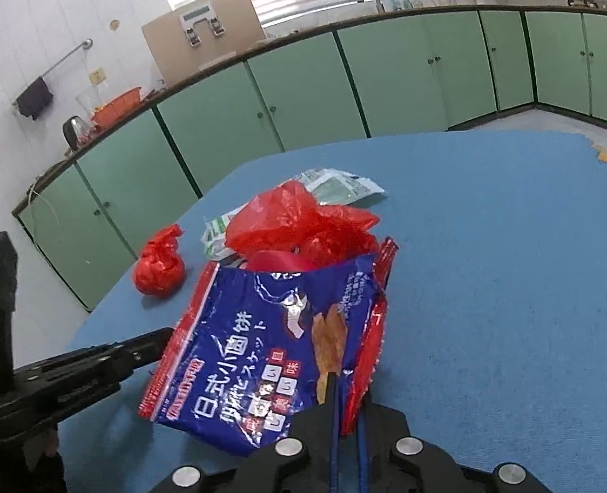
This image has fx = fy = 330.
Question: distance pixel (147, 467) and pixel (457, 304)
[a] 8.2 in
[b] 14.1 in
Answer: a

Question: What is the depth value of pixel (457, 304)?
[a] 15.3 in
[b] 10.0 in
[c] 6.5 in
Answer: c

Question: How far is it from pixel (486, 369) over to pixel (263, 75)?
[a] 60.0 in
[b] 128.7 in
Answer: a

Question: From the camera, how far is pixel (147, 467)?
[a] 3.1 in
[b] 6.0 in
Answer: b

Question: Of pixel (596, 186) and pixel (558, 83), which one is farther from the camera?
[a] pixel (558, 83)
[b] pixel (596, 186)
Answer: a

